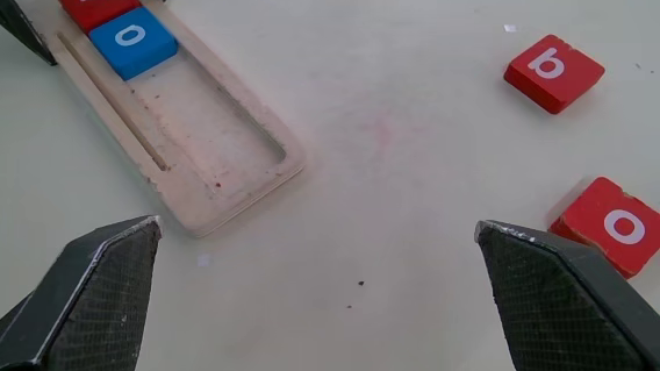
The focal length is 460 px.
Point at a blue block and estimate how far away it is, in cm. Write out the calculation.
Location: (134, 42)
Edge pixels: (105, 57), (163, 25)
Size in pixels = √((163 − 105)² + (57 − 25)²) = 66 px
True size ≈ 3.3 cm
Depth = focal length × true size ÷ size in pixels = 460 × 3.3 ÷ 66 = 23.0 cm
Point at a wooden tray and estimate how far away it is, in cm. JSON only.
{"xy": [207, 143], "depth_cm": 20.0}
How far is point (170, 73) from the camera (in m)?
0.220
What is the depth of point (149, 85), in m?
0.218
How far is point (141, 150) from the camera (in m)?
0.200
